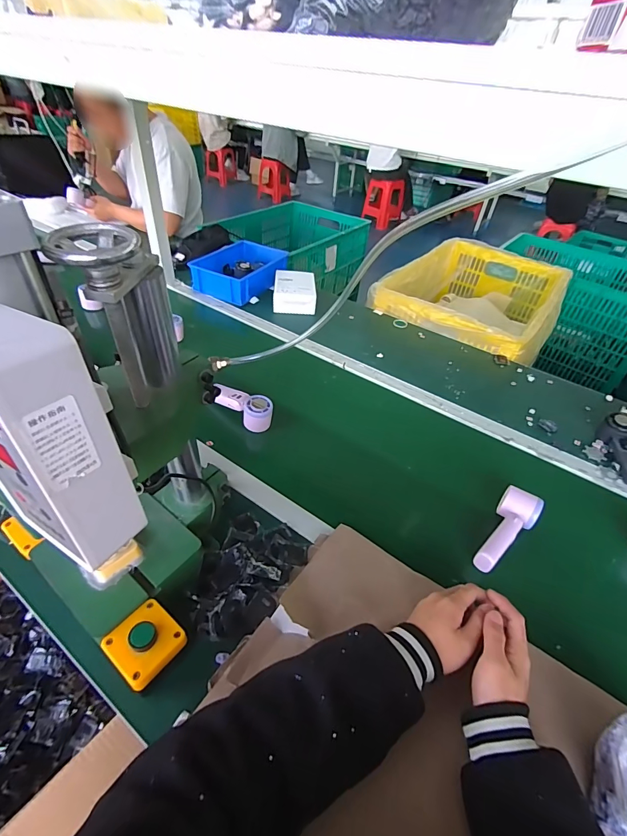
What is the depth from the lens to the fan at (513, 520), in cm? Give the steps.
Edge pixels: (525, 491), (486, 573)
Actual size across the line of sight ≈ 14.5 cm
Size in pixels = sqrt((525 - 486)^2 + (573 - 491)^2) = 91 px
Focal length ≈ 380 px
Depth = focal length * actual size / size in pixels = 380 * 14.5 / 91 = 60.5 cm
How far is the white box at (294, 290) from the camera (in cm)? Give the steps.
Edge pixels: (294, 270), (294, 315)
Actual size across the line of sight ≈ 13.5 cm
Size in pixels = 315 - 270 = 45 px
Depth = focal length * actual size / size in pixels = 380 * 13.5 / 45 = 114.0 cm
